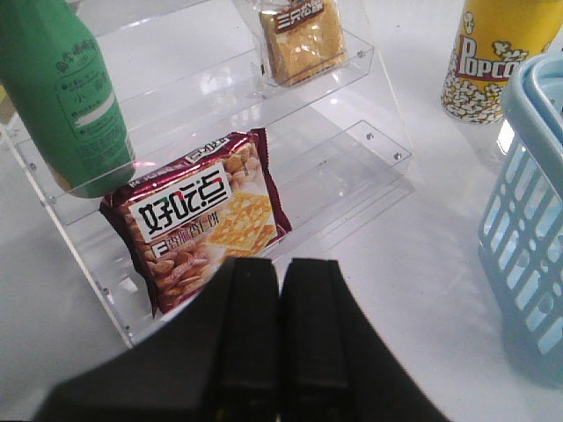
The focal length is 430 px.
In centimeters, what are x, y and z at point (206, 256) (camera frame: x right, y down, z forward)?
(-6.5, 5.6, 37.1)

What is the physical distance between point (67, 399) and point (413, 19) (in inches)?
31.94

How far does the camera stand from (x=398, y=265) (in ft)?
1.408

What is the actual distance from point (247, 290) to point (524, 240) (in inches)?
12.67

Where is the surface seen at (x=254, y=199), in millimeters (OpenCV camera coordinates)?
(-25, 7, 383)

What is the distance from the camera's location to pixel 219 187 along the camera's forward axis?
355 mm

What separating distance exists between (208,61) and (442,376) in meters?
0.537

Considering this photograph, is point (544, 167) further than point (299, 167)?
No

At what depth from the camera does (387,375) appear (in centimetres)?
7.4

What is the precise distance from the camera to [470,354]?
0.371 m

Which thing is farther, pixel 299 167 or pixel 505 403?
pixel 299 167

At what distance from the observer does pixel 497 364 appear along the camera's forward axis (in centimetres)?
36.7

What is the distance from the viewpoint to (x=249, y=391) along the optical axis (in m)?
0.071

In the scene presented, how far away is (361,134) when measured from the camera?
1.837 ft

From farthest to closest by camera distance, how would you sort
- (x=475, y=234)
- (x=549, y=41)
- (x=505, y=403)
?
(x=549, y=41), (x=475, y=234), (x=505, y=403)

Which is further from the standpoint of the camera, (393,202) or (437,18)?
(437,18)

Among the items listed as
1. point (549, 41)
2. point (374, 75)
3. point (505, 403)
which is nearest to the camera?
point (505, 403)

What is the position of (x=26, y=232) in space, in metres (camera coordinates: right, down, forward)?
(-0.266, 0.043, 0.453)

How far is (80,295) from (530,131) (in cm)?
39.6

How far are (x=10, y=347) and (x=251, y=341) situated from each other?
38.4 centimetres

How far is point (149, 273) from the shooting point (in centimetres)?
34.8

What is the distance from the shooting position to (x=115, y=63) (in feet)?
2.196

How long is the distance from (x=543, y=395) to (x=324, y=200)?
0.859 ft
